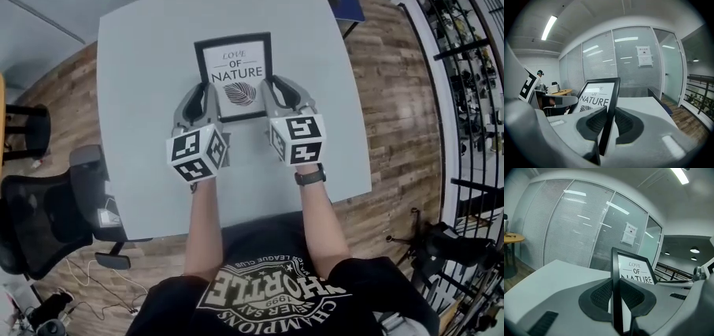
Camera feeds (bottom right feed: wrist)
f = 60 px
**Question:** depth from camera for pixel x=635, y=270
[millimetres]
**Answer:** 138

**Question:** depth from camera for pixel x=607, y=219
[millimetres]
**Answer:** 1132

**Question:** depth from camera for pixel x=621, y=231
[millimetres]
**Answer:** 1249

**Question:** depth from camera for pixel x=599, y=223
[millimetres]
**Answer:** 1115

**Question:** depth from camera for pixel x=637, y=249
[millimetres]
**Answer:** 1462

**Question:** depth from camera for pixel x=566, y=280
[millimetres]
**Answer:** 359

